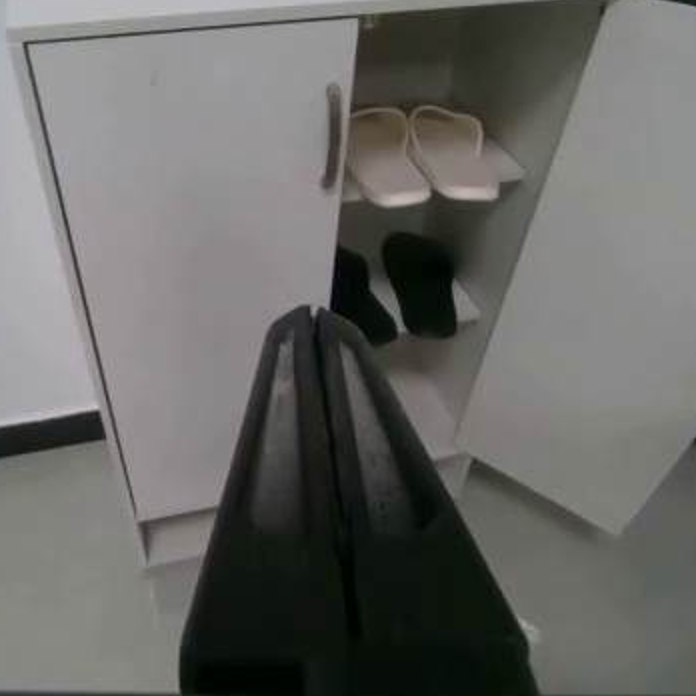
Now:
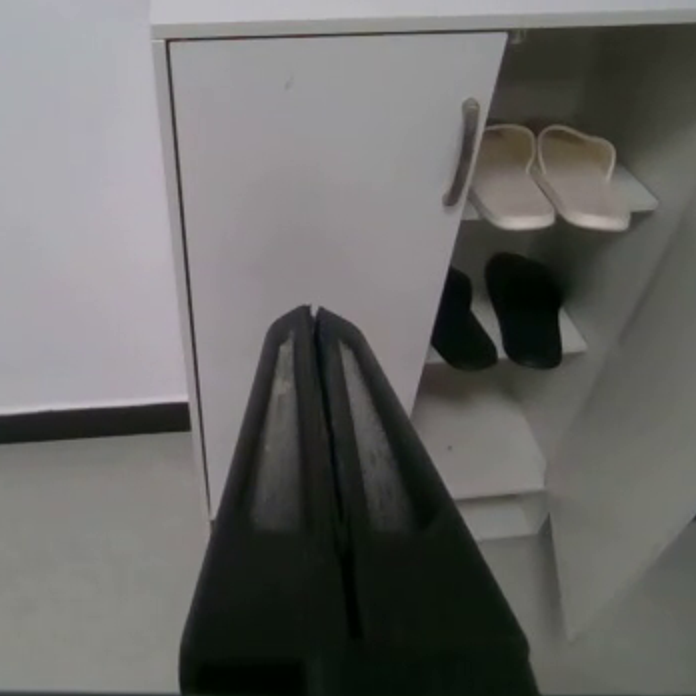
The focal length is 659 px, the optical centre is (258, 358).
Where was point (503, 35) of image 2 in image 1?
[354, 20]
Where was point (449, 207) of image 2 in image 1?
[326, 190]
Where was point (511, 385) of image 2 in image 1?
[418, 358]
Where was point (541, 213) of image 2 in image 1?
[417, 189]
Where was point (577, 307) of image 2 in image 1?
[467, 277]
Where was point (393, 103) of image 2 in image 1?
[258, 93]
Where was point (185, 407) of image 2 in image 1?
[96, 415]
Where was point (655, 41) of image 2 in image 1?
[506, 20]
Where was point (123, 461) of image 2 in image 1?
[45, 475]
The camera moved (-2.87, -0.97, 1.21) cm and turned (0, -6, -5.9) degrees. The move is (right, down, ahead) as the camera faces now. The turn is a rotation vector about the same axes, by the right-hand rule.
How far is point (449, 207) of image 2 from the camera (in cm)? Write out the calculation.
Same point in image 1: (326, 190)
Lens distortion: small
Corrected for the turn = (326, 190) rotated by (0, 6, 5.9) degrees = (414, 199)
Parallax in x = 414 − 449 = -35 px
Pixels from centre = 414 − 258 = 156 px
Depth = (focal length × move right − pixels from centre × move ahead) ÷ parallax = (659 × (-2.87) − 156 × 1.21) ÷ (-35) = (-1891.33 − 188.76) ÷ (-35) = -2080.09 ÷ (-35) = 59.4 cm
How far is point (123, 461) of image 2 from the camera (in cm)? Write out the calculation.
Same point in image 1: (45, 475)
Lens distortion: small
Corrected for the turn = (45, 475) rotated by (0, 6, 5.9) degrees = (108, 453)
Parallax in x = 108 − 123 = -15 px
Pixels from centre = 108 − 258 = -150 px
Depth = (focal length × move right − pixels from centre × move ahead) ÷ parallax = (659 × (-2.87) − (-150) × 1.21) ÷ (-15) = (-1891.33 − (-181.5)) ÷ (-15) = -1709.83 ÷ (-15) = 114.0 cm
